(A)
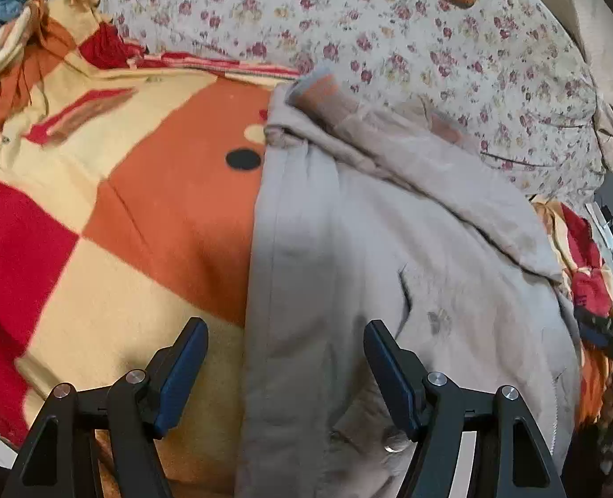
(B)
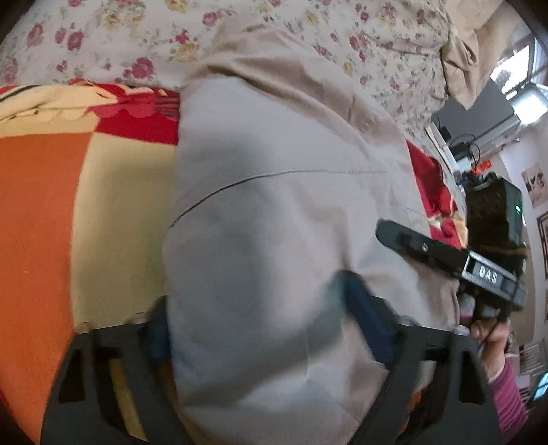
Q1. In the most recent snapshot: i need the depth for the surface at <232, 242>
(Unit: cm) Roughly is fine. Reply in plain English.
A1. Seen from the camera, the surface at <232, 242> lies at a depth of 9 centimeters.

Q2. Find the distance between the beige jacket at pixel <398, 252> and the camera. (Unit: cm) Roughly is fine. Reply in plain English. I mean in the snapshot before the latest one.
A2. The distance from the camera to the beige jacket at pixel <398, 252> is 18 centimeters.

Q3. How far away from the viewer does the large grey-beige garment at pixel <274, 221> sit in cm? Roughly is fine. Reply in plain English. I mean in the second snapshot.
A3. The large grey-beige garment at pixel <274, 221> sits 9 centimeters from the camera.

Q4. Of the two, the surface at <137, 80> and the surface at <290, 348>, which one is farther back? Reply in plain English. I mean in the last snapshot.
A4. Out of the surface at <137, 80> and the surface at <290, 348>, the one further from the camera is the surface at <137, 80>.

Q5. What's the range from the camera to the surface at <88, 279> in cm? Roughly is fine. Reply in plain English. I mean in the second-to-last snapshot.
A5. The depth at the surface at <88, 279> is 11 centimeters.

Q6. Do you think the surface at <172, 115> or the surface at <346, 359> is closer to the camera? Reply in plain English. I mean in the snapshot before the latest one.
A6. Checking the surface at <172, 115> against the surface at <346, 359>, the one with less depth is the surface at <346, 359>.

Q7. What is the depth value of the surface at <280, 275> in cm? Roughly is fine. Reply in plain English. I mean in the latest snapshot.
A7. Along the camera's viewing axis, the surface at <280, 275> is 9 centimeters out.

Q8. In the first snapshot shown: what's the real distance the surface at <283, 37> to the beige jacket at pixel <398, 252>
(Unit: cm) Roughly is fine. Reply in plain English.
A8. The distance of the surface at <283, 37> from the beige jacket at pixel <398, 252> is about 38 centimeters.

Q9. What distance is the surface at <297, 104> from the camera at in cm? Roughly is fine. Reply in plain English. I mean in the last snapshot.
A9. The range from the camera to the surface at <297, 104> is 13 centimeters.

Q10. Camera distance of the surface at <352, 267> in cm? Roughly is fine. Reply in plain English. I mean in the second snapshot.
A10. The surface at <352, 267> lies at roughly 11 centimeters from the camera.

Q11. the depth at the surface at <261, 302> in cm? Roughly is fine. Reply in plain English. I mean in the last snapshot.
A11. The surface at <261, 302> sits 8 centimeters from the camera.

